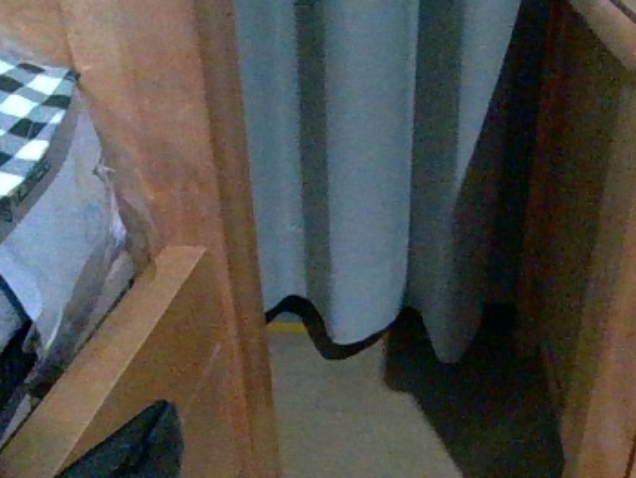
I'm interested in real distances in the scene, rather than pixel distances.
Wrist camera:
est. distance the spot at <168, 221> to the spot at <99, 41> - 0.092m
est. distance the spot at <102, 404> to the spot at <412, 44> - 0.585m
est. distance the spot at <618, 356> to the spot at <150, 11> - 0.337m
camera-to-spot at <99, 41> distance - 0.334m
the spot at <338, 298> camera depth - 0.911m
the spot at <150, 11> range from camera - 0.324m
